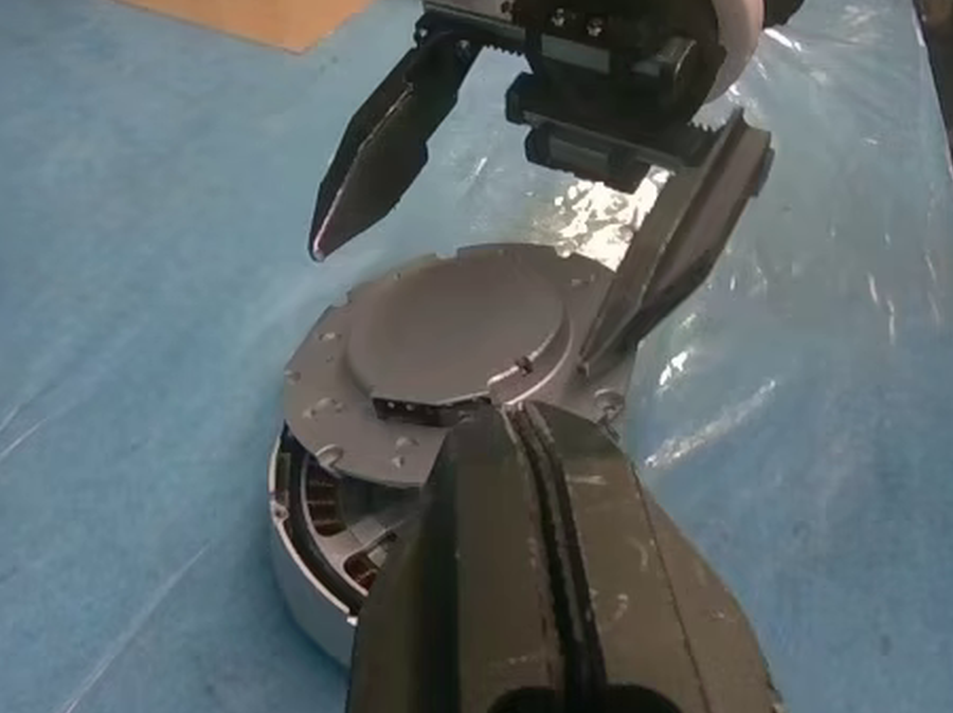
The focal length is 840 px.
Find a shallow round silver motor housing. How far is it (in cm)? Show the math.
Pixel: (435, 339)
Endpoints: (272, 545), (587, 259)
Apparent size = sqrt((587 - 272)**2 + (545 - 259)**2) = 425 px
Physical size ~ 10.5 cm
Distance from the camera = focal length * physical size / apparent size = 840 * 10.5 / 425 = 20.8 cm
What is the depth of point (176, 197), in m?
0.330
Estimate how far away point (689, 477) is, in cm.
25.8
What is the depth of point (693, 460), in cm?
26.3
